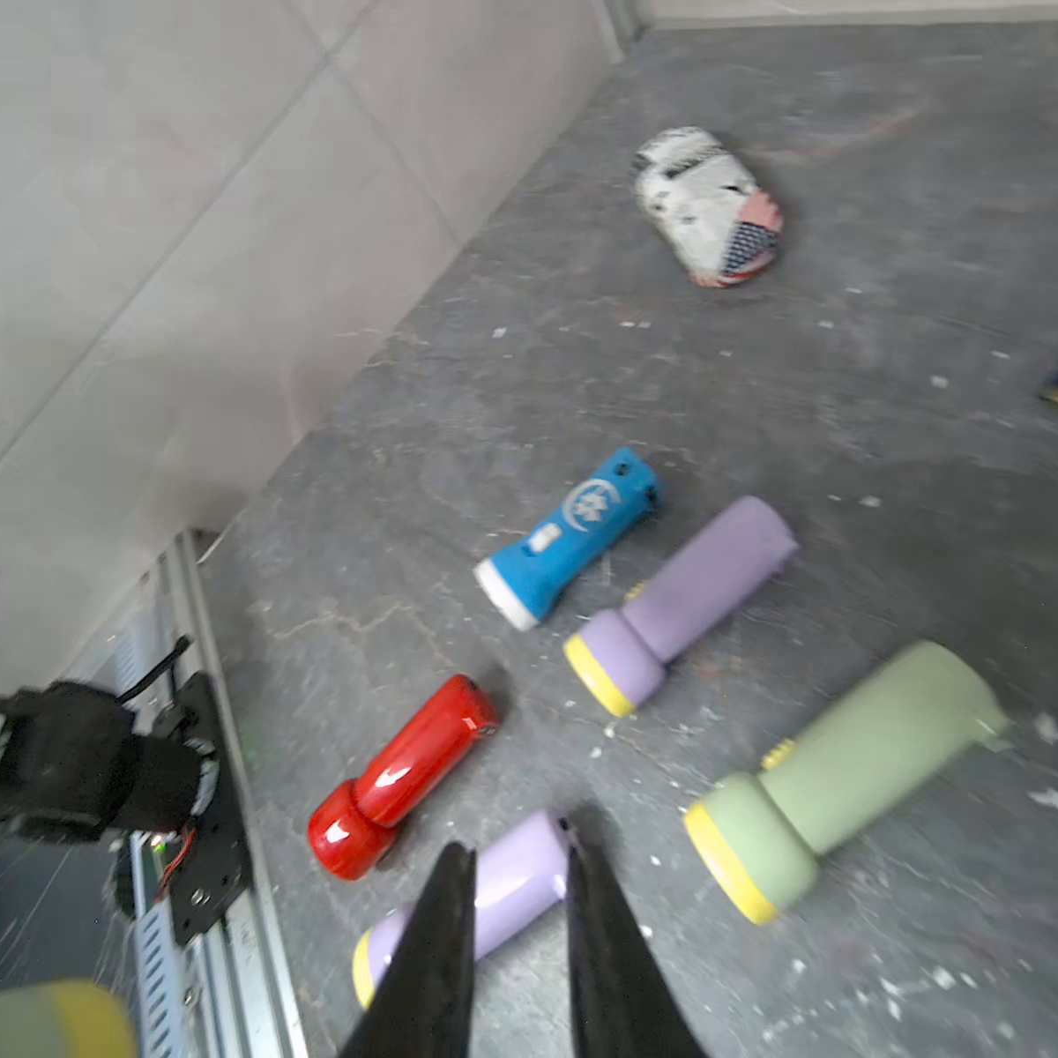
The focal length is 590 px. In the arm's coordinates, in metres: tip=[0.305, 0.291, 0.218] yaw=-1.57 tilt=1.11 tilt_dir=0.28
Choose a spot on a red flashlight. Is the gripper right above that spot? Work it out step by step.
Red flashlight: pixel (350, 831)
Going straight down, the gripper lands at: (754, 912)
Error right in the picture ~ -0.216 m
Error up in the picture ~ 0.039 m
Picture right, in the arm's axes = (cos(yaw), sin(yaw)) = (cos(-1.57), sin(-1.57)) = (0.001, -1.000)
Picture up, in the arm's axes = (-sin(yaw), cos(yaw)) = (1.000, 0.001)
Move = error right * picture right + error up * picture up = -0.216 * (0.001, -1.000) + 0.039 * (1.000, 0.001) = (0.039, 0.216) m
Goal = tip + move = (0.305, 0.291) + (0.039, 0.216) = (0.344, 0.507) m
Length of the move = sqrt(0.039**2 + 0.216**2) = 0.219 m
Lined up (within 0.02 m)? 0.219 >= 0.02, so no
